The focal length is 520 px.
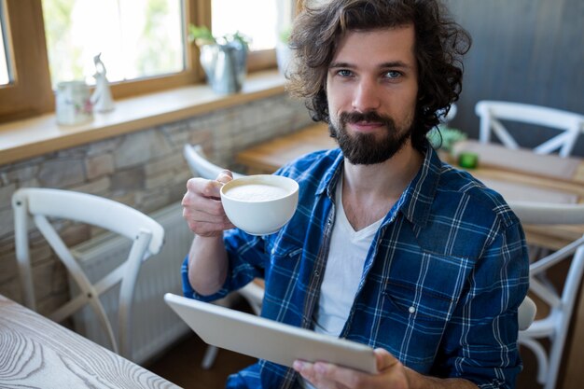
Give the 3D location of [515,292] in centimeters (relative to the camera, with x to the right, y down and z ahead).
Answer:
(41, 18, 95)

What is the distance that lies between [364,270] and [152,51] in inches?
57.6

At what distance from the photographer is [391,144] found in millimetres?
1031

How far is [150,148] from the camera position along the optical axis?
1816 millimetres

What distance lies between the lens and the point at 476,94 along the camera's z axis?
3402mm

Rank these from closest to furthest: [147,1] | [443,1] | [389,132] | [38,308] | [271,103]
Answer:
[389,132] < [443,1] < [38,308] < [147,1] < [271,103]

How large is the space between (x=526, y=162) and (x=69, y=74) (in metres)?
1.81

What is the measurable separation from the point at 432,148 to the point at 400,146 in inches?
3.3

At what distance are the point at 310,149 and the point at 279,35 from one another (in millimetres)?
658

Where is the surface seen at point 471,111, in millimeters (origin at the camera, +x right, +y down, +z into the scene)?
(1186, -548, 3434)

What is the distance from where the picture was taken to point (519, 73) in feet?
10.5

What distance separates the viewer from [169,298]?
0.72 metres

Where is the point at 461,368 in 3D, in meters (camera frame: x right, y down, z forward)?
(0.31, 0.32, 0.97)

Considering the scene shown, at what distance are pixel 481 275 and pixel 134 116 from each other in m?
1.23

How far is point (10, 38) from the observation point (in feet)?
5.08

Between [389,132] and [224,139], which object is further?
[224,139]

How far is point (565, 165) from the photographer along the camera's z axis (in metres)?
2.14

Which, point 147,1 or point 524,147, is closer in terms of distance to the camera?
point 147,1

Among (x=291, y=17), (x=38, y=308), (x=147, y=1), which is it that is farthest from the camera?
(x=291, y=17)

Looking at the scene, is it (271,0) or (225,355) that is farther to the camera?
(271,0)

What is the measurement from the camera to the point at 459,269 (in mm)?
970

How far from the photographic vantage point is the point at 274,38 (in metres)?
2.82

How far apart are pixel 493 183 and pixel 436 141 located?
305 millimetres
